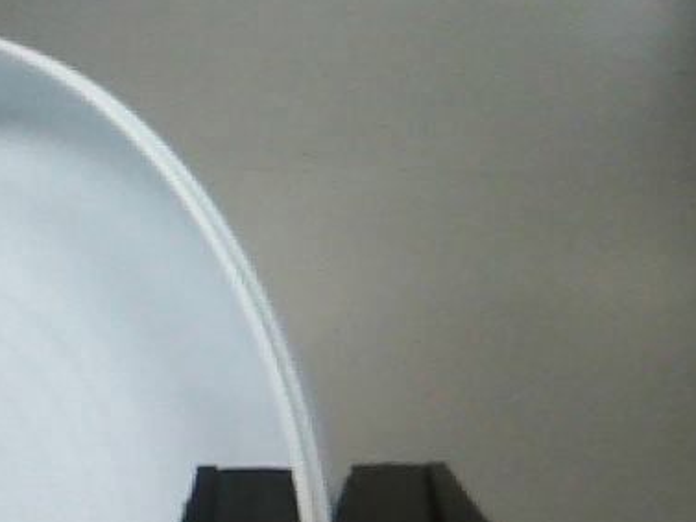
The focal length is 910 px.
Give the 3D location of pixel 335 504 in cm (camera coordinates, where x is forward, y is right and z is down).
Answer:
(10.9, -0.2, 2.9)

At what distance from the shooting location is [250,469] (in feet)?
0.372

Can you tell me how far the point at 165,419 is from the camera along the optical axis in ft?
0.469

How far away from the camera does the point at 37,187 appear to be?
0.155m

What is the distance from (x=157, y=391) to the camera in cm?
14.4

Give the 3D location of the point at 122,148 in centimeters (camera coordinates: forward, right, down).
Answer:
(14.2, -3.5, -1.8)

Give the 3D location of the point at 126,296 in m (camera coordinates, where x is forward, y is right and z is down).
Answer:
(0.148, -0.036, 0.006)

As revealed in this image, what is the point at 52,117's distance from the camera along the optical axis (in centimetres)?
15.0

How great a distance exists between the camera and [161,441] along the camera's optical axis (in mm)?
143

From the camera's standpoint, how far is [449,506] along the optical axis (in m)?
0.104

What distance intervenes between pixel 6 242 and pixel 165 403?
4.1 cm

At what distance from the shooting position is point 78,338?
5.92 inches

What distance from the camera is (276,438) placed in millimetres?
130
